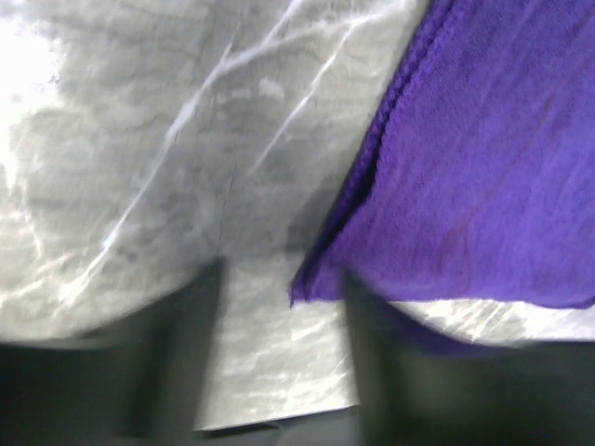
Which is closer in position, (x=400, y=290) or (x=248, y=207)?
(x=248, y=207)

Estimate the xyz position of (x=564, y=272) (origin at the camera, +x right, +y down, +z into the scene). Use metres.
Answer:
(0.189, 0.033, 0.253)

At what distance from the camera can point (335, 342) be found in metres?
0.22

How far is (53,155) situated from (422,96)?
125 mm

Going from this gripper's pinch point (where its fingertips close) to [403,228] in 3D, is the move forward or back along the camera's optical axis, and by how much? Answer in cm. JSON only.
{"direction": "forward", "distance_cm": 2.3}

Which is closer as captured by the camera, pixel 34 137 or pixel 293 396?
pixel 34 137

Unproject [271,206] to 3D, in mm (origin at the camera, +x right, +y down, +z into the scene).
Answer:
(-10, -7, 144)

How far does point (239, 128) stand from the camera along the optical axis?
0.12 meters

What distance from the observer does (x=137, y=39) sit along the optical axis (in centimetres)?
9.6

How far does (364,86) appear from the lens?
127mm

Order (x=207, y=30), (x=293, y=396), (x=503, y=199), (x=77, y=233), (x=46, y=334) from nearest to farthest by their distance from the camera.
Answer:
(x=207, y=30), (x=77, y=233), (x=46, y=334), (x=503, y=199), (x=293, y=396)

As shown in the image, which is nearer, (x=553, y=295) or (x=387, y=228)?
(x=387, y=228)

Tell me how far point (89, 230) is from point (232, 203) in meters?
0.05

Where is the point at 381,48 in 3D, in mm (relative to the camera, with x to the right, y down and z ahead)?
(28, -59, 120)

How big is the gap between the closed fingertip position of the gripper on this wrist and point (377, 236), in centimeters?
5.1

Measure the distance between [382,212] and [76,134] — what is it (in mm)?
119

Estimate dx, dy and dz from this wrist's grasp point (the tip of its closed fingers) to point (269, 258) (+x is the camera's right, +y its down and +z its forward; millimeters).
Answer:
(-6, -3, 11)

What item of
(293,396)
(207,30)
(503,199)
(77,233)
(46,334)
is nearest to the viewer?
(207,30)

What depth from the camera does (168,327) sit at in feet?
0.28

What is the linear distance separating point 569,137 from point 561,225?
0.07 metres

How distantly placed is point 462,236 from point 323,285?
0.259 feet

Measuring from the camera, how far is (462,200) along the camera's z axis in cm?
17.4

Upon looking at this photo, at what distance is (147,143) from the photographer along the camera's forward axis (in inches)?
4.45

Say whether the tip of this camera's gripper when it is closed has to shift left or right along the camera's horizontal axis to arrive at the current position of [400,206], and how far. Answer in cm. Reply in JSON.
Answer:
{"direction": "right", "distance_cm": 5.3}

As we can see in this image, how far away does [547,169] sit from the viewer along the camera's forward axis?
0.18 meters

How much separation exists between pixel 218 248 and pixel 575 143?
0.18 metres

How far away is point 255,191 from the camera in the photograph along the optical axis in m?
0.14
